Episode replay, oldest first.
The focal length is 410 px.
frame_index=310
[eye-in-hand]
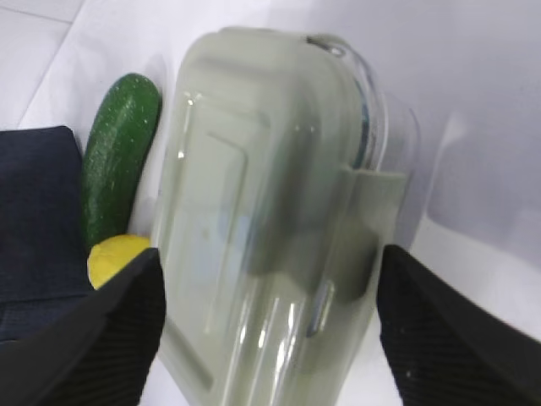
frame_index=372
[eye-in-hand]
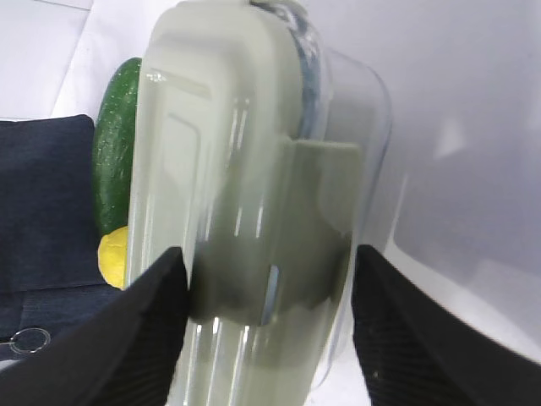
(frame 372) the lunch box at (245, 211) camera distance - 10 centimeters
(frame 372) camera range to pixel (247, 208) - 9 centimeters
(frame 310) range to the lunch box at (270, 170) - 12 centimeters
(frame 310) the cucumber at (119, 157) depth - 31 centimeters
